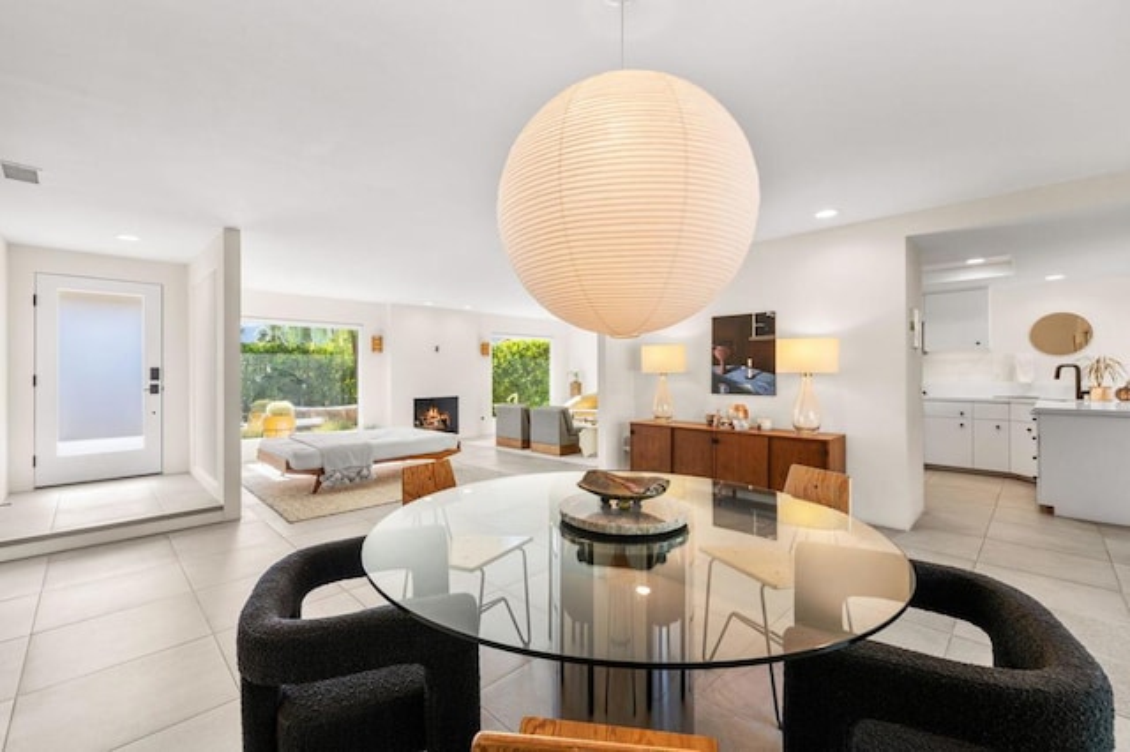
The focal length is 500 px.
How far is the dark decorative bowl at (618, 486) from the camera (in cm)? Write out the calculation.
Edges: (578, 482), (665, 492)
Real size ≈ 34.1 cm
Size in pixels = √((665 - 578)² + (492 - 482)²) = 88 px
Distance = focal length · real size / size in pixels = 500 · 34.1 / 88 = 193.8 cm
